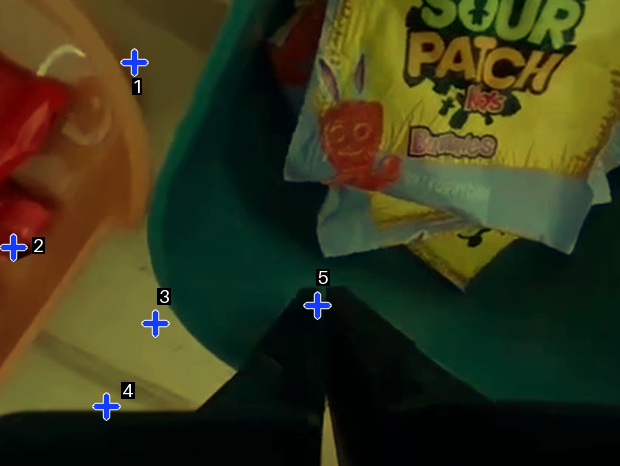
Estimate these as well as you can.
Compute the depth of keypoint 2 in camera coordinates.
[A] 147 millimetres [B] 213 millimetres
A
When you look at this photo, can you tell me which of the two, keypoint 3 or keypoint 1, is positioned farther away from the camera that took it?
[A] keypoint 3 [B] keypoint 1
A
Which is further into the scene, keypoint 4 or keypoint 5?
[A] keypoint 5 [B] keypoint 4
B
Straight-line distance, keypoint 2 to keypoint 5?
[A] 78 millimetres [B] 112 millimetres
B
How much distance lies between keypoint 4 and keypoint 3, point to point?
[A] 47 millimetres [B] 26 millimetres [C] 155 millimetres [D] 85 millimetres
A
